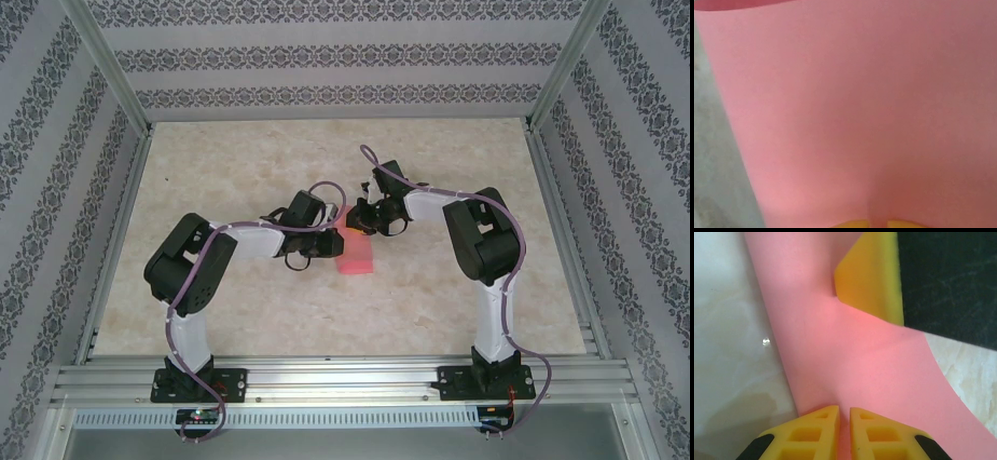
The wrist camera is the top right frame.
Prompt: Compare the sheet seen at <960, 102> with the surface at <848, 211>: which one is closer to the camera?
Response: the sheet seen at <960, 102>

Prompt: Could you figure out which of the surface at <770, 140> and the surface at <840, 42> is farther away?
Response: the surface at <770, 140>

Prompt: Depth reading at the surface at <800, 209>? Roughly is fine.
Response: 116 mm

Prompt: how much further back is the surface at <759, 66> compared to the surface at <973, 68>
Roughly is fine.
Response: 42 mm

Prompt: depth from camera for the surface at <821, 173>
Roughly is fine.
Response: 103 mm

